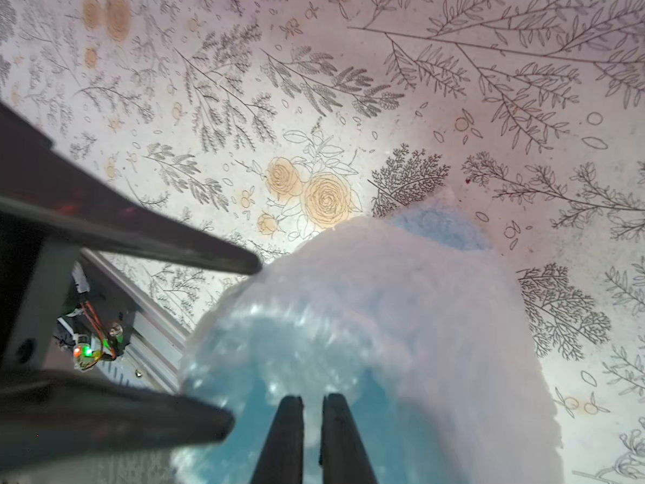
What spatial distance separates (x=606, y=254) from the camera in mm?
197

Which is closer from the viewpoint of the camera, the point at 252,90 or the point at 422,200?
the point at 422,200

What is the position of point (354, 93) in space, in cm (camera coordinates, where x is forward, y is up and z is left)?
(23.7, 9.3, -2.1)

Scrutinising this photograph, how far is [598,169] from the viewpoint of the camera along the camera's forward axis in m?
0.190

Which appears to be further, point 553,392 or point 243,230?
point 243,230

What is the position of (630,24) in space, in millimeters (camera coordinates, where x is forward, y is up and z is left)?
(171, 97, -146)

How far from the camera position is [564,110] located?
0.624ft

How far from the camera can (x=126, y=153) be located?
1.159ft

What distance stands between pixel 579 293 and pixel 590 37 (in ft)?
0.406

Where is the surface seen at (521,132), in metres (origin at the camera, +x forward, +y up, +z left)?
(0.201, 0.057, -0.109)

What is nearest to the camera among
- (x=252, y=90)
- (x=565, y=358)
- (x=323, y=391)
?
(x=323, y=391)

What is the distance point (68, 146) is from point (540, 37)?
45.3 cm

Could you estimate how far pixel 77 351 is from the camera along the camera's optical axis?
0.415 metres

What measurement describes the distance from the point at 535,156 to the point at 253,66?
0.654 ft

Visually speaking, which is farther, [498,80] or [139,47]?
[139,47]

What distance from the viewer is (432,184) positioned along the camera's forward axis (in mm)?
228

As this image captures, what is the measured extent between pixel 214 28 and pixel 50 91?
25.2cm

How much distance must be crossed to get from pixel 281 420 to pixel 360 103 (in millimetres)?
198

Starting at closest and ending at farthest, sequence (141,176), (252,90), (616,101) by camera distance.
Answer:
(616,101), (252,90), (141,176)

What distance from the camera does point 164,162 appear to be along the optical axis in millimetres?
331

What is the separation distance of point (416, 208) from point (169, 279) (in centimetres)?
25.4

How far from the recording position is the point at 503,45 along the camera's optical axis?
19.5 centimetres

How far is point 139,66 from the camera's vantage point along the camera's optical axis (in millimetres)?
321
